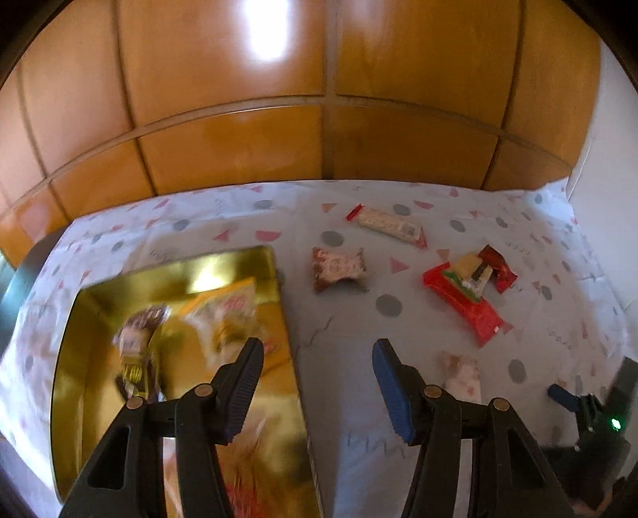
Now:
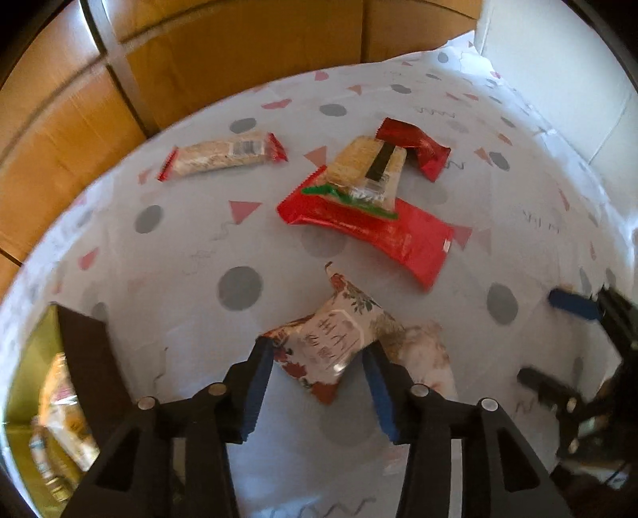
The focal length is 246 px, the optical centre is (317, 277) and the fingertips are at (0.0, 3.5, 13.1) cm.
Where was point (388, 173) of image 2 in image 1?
[481, 279]
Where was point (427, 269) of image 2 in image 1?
[484, 336]
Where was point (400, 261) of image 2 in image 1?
[473, 326]
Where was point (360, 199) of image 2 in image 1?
[465, 287]
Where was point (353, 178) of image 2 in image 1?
[465, 275]
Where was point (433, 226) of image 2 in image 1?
[493, 316]
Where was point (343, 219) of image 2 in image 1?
[452, 294]
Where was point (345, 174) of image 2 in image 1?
[462, 272]
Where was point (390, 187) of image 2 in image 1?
[480, 287]
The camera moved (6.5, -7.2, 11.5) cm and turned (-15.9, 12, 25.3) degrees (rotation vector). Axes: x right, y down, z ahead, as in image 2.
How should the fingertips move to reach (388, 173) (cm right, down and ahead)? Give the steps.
In image 1: (481, 279)
Lens distortion: too large to triangulate
Estimated depth ≈ 15.1 cm
Right of the camera ≈ 4.8 cm
Down from the camera ≈ -7.1 cm
Offset = (right, down, depth) − fingertips = (4.8, -7.1, 15.1) − (0.0, 3.5, 13.1) = (4.8, -10.6, 2.0) cm
If I closed now, would that point be between the fingertips? no
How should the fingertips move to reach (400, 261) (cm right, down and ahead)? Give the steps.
In image 1: (473, 326)
Lens distortion: too large to triangulate
Estimated depth ≈ 14.2 cm
Right of the camera ≈ 5.0 cm
Down from the camera ≈ -0.9 cm
Offset = (right, down, depth) − fingertips = (5.0, -0.9, 14.2) − (0.0, 3.5, 13.1) = (5.0, -4.4, 1.1) cm
If I closed now, would that point be between the fingertips? no
